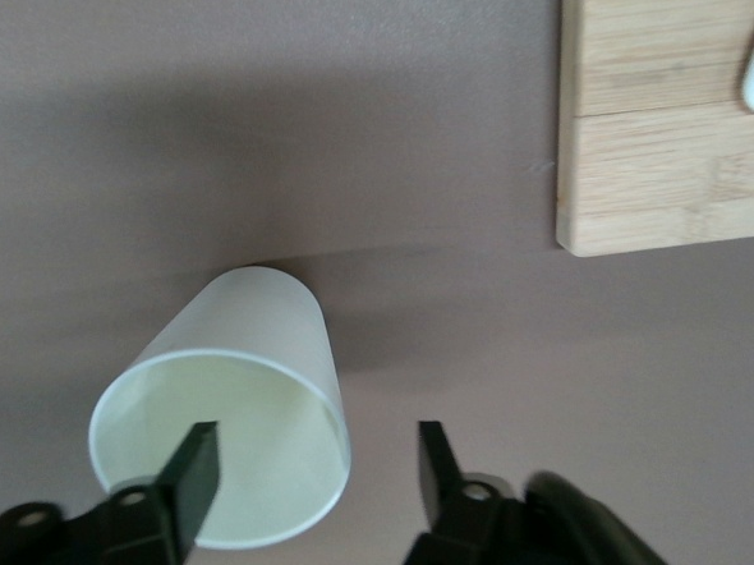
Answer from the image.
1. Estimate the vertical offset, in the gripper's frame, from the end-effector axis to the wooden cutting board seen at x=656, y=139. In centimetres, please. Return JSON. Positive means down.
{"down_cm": -10.1}
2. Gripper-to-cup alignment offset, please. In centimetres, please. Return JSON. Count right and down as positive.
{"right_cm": -2.0, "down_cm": -4.1}
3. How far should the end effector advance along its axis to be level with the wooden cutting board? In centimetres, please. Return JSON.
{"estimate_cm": 2.5}
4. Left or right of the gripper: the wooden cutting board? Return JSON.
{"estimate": "right"}
